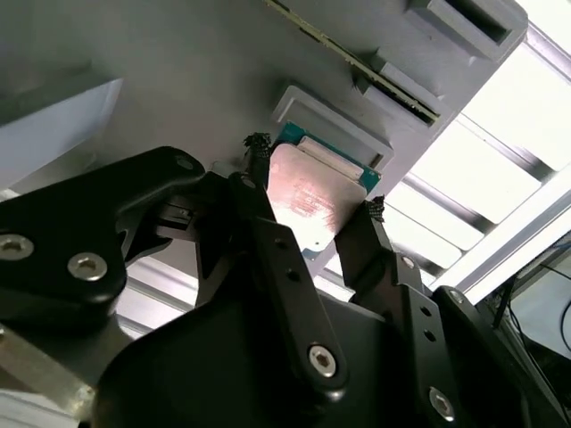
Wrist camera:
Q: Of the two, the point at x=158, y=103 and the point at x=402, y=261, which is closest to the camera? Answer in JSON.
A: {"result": "point at x=402, y=261"}
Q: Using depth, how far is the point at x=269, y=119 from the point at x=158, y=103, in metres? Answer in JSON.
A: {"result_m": 0.054}
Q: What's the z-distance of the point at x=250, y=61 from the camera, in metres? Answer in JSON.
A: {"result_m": 0.157}
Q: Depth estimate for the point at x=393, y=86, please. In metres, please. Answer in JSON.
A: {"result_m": 0.136}
